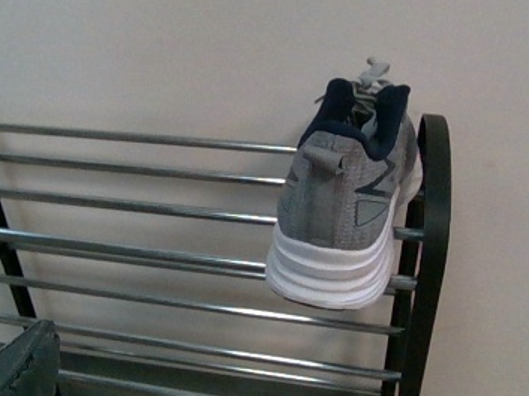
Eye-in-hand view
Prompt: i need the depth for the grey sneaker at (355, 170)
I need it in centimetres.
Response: ~33.5 cm

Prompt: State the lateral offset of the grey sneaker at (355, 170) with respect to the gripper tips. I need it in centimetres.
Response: 4.6 cm right

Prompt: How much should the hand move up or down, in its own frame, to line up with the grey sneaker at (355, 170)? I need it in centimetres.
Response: 8.0 cm down

